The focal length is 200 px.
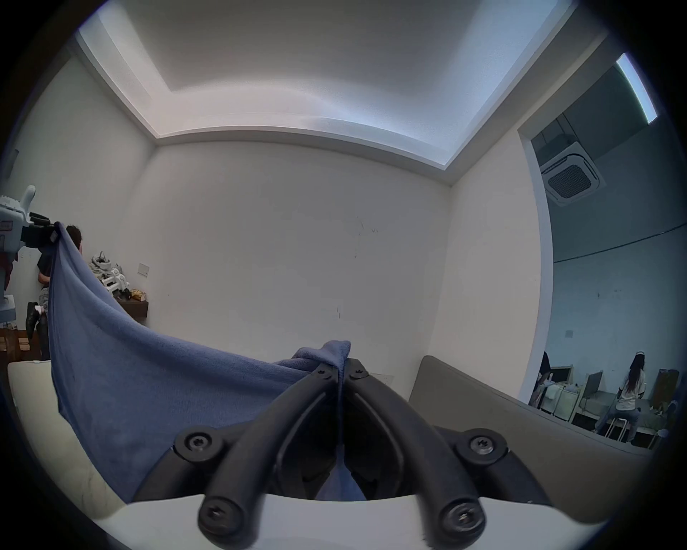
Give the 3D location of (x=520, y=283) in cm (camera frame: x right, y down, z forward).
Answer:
(76.5, 3.5, 66.0)

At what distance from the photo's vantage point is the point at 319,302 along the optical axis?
1322 millimetres

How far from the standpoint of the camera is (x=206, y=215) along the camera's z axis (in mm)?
1345

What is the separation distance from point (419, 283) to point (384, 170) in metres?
0.927

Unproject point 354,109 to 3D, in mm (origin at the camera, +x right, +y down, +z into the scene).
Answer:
(91, -1363, 1306)

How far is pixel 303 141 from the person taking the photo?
1407mm

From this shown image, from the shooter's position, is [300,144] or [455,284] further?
[300,144]

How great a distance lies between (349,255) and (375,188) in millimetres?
574

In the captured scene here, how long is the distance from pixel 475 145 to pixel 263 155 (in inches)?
63.95

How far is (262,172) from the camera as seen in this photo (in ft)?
4.632

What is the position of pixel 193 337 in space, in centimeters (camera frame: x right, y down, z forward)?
(-115.0, 47.3, 123.0)

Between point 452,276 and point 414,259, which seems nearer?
point 452,276

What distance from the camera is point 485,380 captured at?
0.694 m

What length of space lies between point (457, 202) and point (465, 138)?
1.656 ft

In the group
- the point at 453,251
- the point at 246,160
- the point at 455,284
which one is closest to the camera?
the point at 455,284

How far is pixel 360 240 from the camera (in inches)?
54.59

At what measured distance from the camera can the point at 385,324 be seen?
1325 mm

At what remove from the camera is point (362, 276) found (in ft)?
4.453

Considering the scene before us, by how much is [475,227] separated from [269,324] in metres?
1.489

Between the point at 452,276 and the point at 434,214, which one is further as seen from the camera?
the point at 434,214

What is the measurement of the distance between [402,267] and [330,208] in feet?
2.173

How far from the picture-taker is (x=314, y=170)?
143.6 cm

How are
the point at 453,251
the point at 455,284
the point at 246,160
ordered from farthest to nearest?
the point at 246,160 > the point at 453,251 > the point at 455,284
